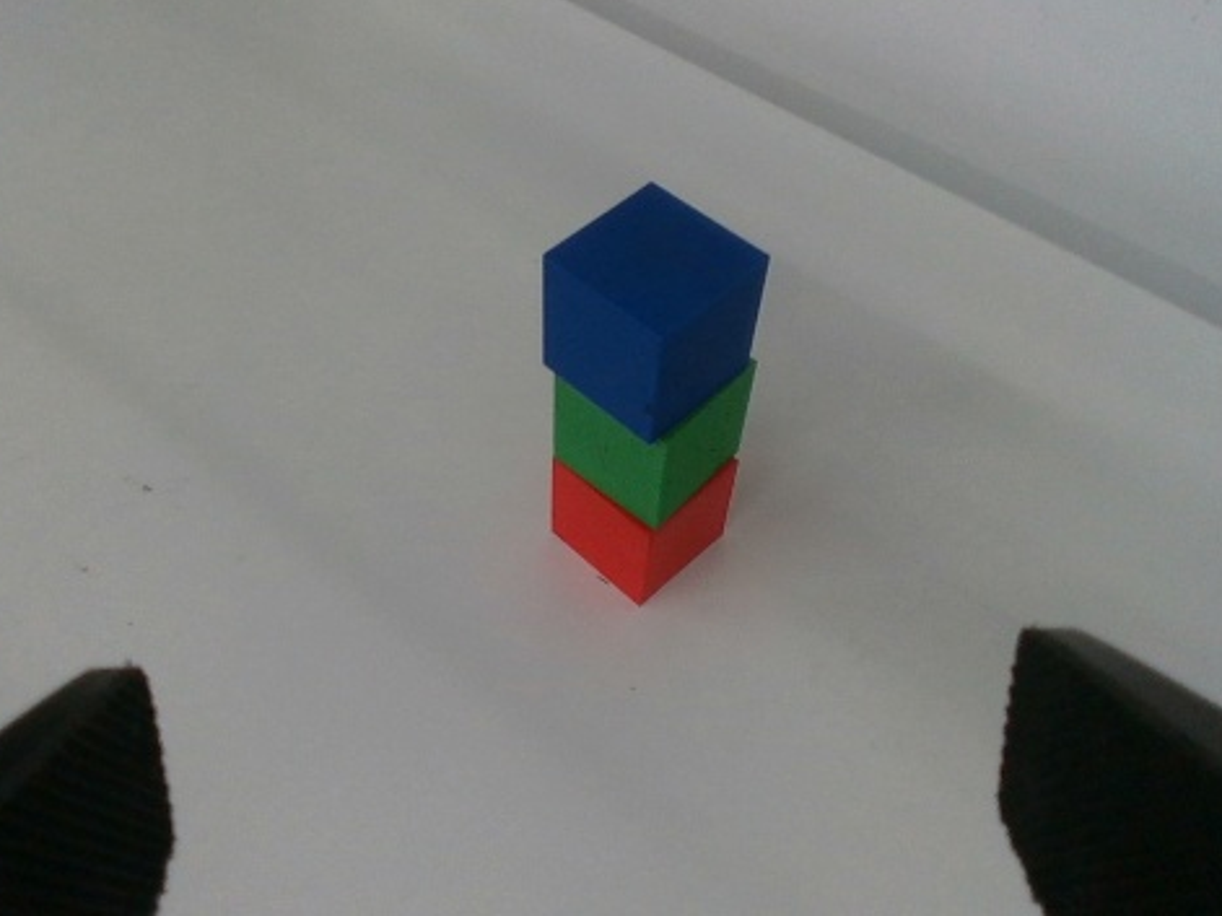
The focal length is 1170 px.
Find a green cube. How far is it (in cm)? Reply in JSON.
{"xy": [649, 476], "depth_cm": 39.0}
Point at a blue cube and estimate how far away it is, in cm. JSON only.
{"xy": [655, 278], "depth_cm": 35.0}
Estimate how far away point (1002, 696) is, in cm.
42.6
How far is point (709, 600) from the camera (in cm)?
44.9
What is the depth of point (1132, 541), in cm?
47.0
